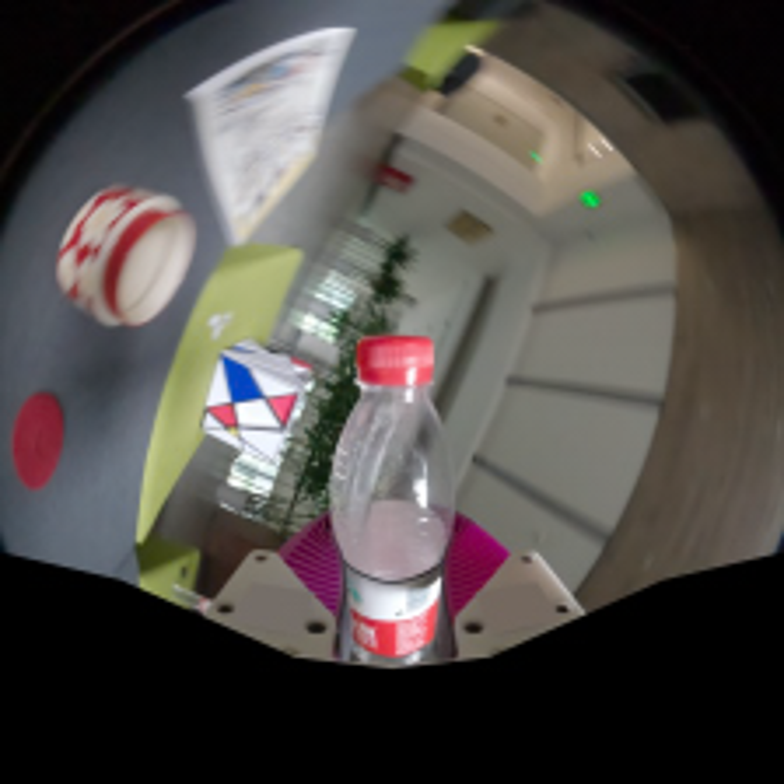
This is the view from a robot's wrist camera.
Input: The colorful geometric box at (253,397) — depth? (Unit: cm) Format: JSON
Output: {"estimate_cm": 63.4}
